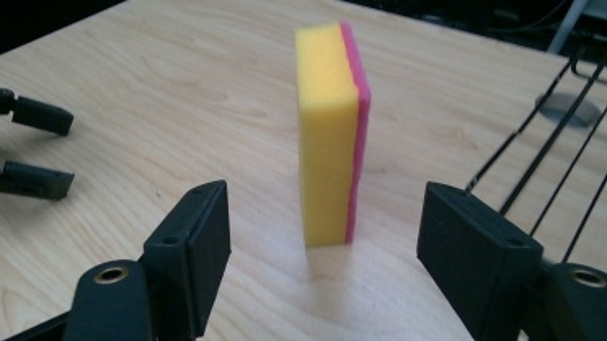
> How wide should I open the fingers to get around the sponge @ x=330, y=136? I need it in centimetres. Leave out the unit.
2.9
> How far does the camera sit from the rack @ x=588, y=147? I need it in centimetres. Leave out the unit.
26.8
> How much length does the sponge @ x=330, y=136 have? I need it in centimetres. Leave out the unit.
12.4
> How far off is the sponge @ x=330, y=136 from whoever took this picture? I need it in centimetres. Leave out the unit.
15.4
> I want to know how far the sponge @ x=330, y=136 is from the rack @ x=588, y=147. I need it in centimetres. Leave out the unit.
23.7
